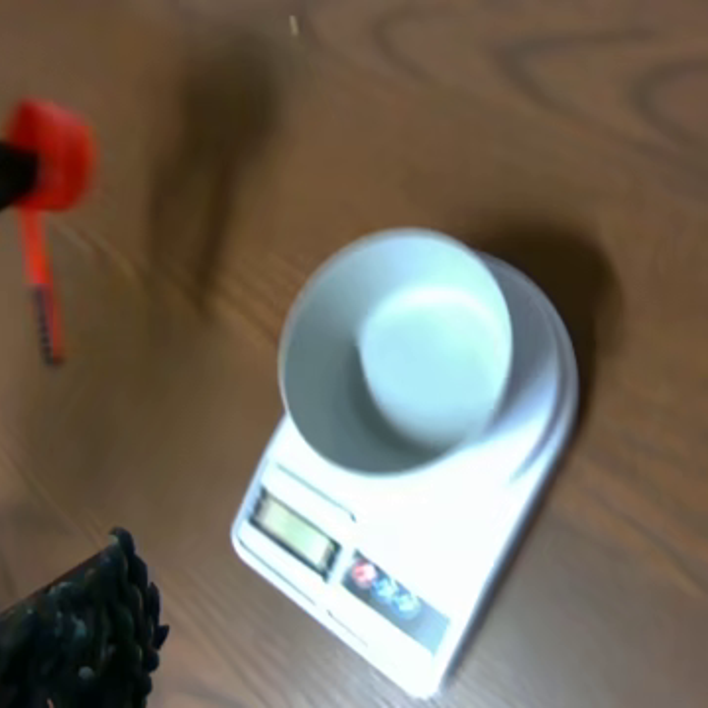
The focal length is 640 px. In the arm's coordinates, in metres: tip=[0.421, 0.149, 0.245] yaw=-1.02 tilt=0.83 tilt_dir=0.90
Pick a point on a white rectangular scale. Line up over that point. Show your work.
White rectangular scale: pixel (384, 549)
Going straight down, the gripper lands at: (604, 579)
Gap right in the picture ≈ -0.112 m
Gap up in the picture ≈ 0.014 m
Picture right, in the arm's axes = (cos(yaw), sin(yaw)) = (cos(-1.02), sin(-1.02)) = (0.523, -0.852)
Picture up, in the arm's axes = (-sin(yaw), cos(yaw)) = (0.852, 0.523)
Move = gap right × picture right + gap up × picture up = -0.112 × (0.523, -0.852) + 0.014 × (0.852, 0.523) = (-0.047, 0.103) m
Goal = tip + move = (0.421, 0.149) + (-0.047, 0.103) = (0.374, 0.252) m
Length of the move = √((-0.047)² + 0.103²) = 0.113 m
Lined up to begin with (within 0.02 m)? 0.113 ≥ 0.02, so no
